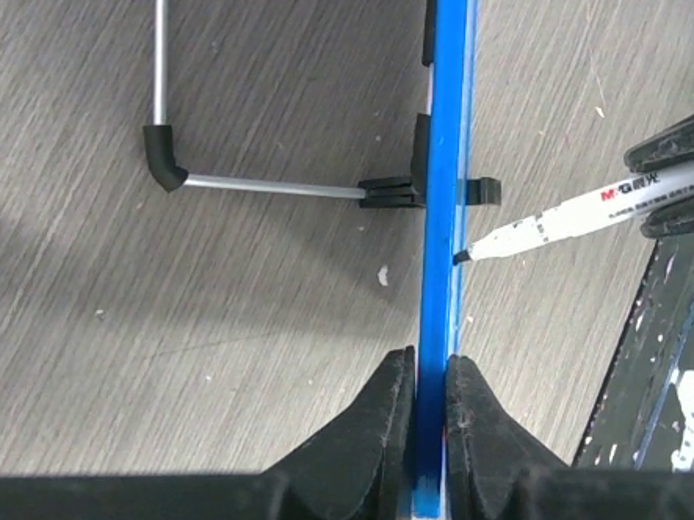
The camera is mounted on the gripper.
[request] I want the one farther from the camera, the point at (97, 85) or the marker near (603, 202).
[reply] point at (97, 85)
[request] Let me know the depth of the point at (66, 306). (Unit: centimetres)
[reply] 27.4
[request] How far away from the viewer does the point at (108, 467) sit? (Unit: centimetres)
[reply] 28.5
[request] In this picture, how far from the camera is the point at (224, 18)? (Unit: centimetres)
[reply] 29.5
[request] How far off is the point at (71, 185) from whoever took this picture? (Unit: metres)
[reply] 0.272
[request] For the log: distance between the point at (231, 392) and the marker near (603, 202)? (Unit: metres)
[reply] 0.197
